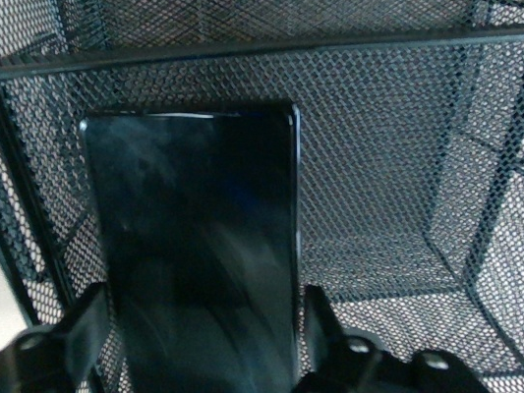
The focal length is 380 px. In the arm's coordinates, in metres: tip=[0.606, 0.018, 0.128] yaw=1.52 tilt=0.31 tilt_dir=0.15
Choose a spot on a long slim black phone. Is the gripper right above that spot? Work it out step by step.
Long slim black phone: pixel (194, 236)
Going straight down, the gripper lands at: (209, 297)
Error right in the picture: about -0.005 m
Error up in the picture: about 0.040 m
Picture right, in the arm's axes = (cos(yaw), sin(yaw)) = (cos(1.52), sin(1.52)) = (0.051, 0.999)
Picture up, in the arm's axes = (-sin(yaw), cos(yaw)) = (-0.999, 0.051)
Move = error right * picture right + error up * picture up = -0.005 * (0.051, 0.999) + 0.040 * (-0.999, 0.051) = (-0.040, -0.003) m
Target = tip + move = (0.606, 0.018) + (-0.040, -0.003) = (0.566, 0.015) m
Distance to move = sqrt((-0.040)^2 + (-0.003)^2) = 0.040 m
Lined up (within 0.02 m)? 0.040 >= 0.02, so no
